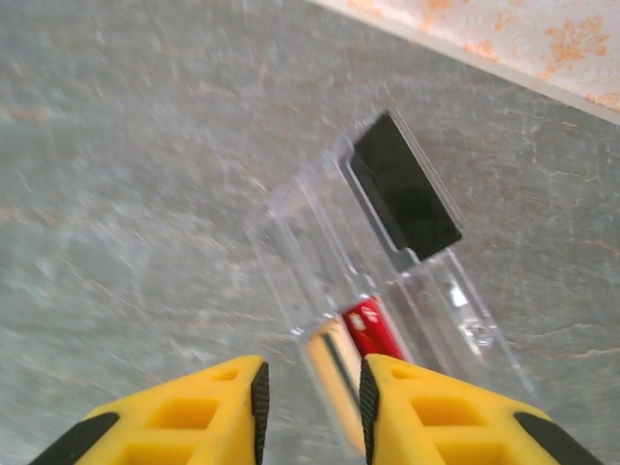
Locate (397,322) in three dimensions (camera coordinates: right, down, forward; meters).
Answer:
(0.054, 0.060, 0.246)

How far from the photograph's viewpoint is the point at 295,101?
0.367 meters

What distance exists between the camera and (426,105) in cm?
37.7

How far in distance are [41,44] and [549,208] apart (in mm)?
514

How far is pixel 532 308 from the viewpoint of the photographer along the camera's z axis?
32.0 centimetres

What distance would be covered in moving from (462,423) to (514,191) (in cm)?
33.5

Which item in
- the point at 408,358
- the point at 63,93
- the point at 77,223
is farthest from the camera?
the point at 63,93

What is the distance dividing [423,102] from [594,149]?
17.7 cm

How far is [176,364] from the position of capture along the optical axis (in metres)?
0.287

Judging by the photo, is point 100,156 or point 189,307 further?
point 100,156

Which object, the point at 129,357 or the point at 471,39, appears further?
the point at 471,39

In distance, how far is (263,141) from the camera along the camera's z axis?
0.351m

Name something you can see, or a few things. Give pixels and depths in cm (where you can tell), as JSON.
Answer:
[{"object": "thick black block", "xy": [406, 185], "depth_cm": 23.2}, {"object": "tan card", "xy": [334, 372], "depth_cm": 26.7}, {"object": "red credit card", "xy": [373, 330], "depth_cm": 24.6}, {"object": "clear plastic tray", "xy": [301, 223]}]

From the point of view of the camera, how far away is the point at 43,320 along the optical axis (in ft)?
0.953

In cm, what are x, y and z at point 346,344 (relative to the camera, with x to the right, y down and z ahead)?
(2.1, 7.6, 24.8)

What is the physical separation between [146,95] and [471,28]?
0.339m

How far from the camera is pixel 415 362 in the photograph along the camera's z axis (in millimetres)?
236

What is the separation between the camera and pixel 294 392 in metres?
0.287
